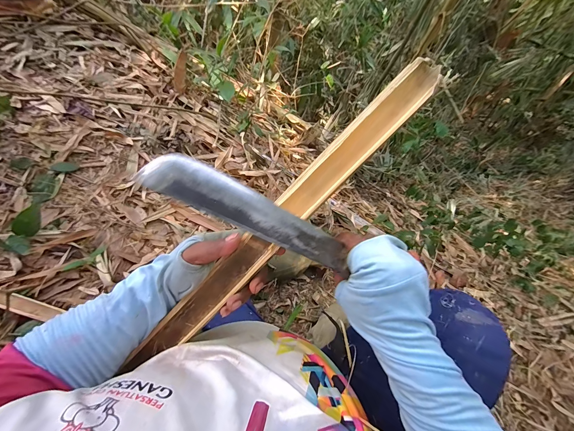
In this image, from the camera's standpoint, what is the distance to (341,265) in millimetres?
295

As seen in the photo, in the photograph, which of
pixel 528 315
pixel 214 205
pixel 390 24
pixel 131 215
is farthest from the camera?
pixel 390 24

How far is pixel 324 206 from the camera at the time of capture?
3.542 feet

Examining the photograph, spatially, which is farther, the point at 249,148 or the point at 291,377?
the point at 249,148

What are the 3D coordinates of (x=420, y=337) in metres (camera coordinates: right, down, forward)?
(0.140, 0.128, 0.283)

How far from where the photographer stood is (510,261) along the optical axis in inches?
69.04

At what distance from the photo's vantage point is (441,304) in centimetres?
38.6

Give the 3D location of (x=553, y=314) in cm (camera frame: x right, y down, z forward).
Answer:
(141.3, 52.2, 142.7)

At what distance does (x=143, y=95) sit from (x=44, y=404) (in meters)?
1.214

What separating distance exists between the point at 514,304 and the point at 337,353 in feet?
4.965

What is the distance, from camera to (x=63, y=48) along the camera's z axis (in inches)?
48.58

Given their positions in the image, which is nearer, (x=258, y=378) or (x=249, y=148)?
(x=258, y=378)

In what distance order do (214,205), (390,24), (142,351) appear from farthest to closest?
(390,24), (142,351), (214,205)

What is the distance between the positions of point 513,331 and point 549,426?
348 mm

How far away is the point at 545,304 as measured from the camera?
1505mm

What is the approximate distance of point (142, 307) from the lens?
0.324m

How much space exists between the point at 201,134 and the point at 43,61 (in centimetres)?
74.1

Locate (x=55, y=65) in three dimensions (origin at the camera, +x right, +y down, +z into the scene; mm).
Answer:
(-1001, -650, 1167)

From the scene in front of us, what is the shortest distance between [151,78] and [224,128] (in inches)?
18.24

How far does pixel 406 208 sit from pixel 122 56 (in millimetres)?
2042

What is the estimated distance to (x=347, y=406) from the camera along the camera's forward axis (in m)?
0.323

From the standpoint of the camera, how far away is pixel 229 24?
220.7cm

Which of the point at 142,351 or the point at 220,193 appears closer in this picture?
the point at 220,193
